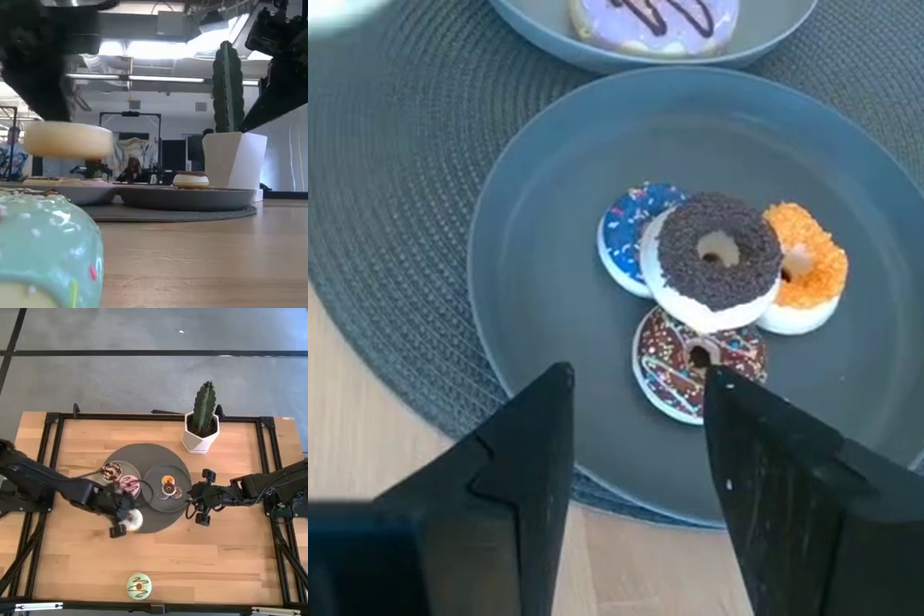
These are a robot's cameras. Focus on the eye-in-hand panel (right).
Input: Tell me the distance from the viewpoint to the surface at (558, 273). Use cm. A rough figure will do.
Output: 23
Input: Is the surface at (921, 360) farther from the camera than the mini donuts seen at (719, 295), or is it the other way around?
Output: surface at (921, 360)
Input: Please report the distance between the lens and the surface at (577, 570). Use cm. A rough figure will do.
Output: 19
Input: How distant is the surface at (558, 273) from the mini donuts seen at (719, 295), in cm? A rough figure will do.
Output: 7
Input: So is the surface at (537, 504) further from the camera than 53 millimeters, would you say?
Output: yes
